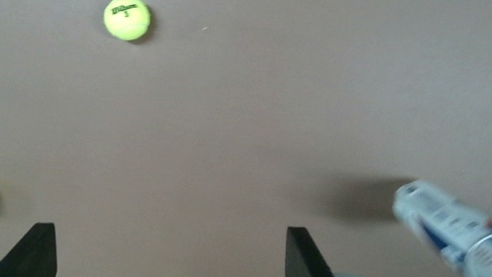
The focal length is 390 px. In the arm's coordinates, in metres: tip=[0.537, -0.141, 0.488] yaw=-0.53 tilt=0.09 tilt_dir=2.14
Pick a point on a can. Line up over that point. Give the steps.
Can: at (472, 245)
Going straight down, the gripper lands at: (214, 123)
Error right in the image ≈ 0.303 m
Error up in the image ≈ -0.126 m
Image right, in the arm's axes = (cos(yaw), sin(yaw)) = (cos(-0.53), sin(-0.53)) = (0.863, -0.506)
Image up, in the arm's axes = (-sin(yaw), cos(yaw)) = (0.506, 0.863)
Move = error right × image right + error up × image up = 0.303 × (0.863, -0.506) + (-0.126) × (0.506, 0.863) = (0.198, -0.262) m
Target = tip + move = (0.537, -0.141) + (0.198, -0.262) = (0.735, -0.403) m
Distance to move = √(0.198² + (-0.262)²) = 0.328 m
Lined up to begin with (within 0.02 m)? 0.328 ≥ 0.02, so no
